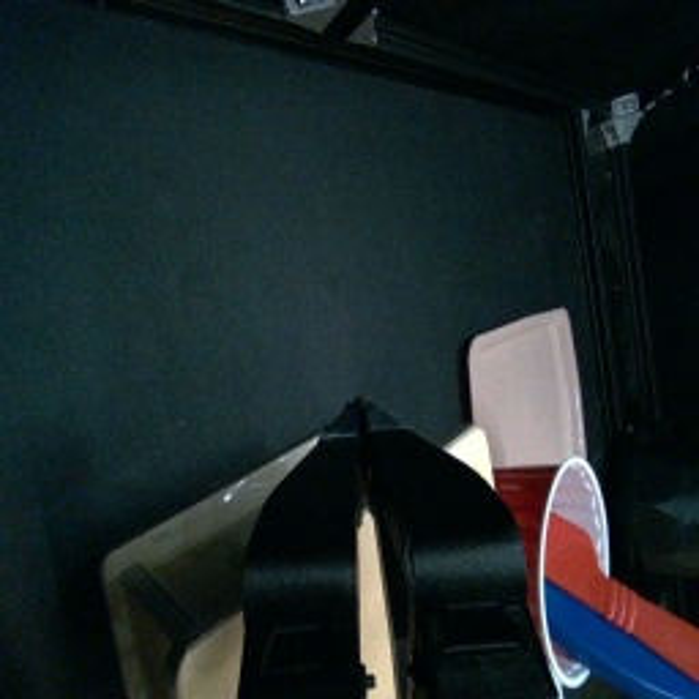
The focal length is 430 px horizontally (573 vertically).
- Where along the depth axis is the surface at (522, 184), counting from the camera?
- ~44.0 centimetres
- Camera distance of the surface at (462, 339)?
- ~35.2 centimetres
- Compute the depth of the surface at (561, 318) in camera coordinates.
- ~46.0 centimetres
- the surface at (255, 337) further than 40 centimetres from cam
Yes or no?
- no
